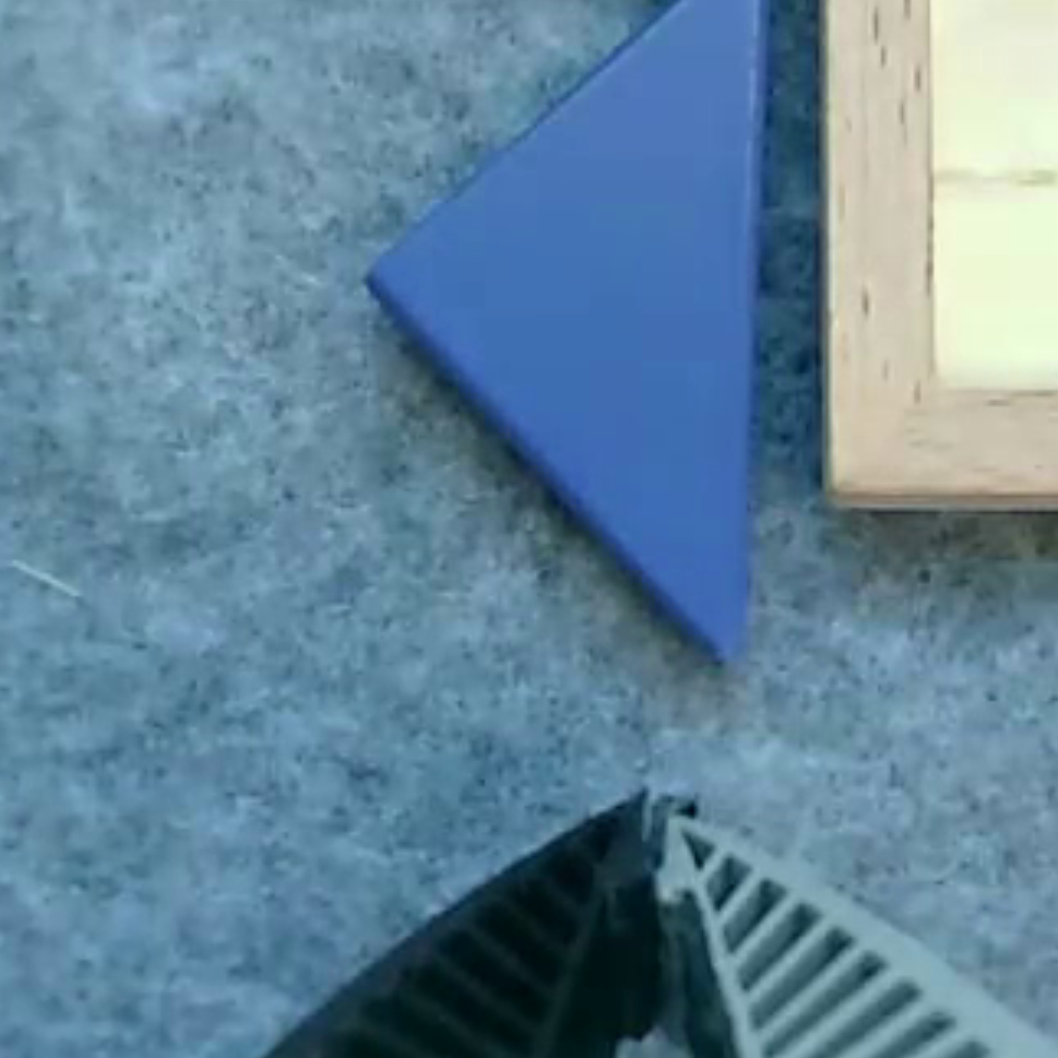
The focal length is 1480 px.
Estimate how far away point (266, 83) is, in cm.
13.8
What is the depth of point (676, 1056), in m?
0.13
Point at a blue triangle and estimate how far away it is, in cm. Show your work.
Position in the image: (584, 280)
Opposite edges: (371, 282), (754, 295)
Size in the image = sqrt((754 - 371)^2 + (295 - 282)^2) = 383 px
True size: about 3.3 cm
Distance from the camera = focal length * true size / size in the image = 1480 * 3.3 / 383 = 12.8 cm
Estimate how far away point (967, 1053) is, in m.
0.09
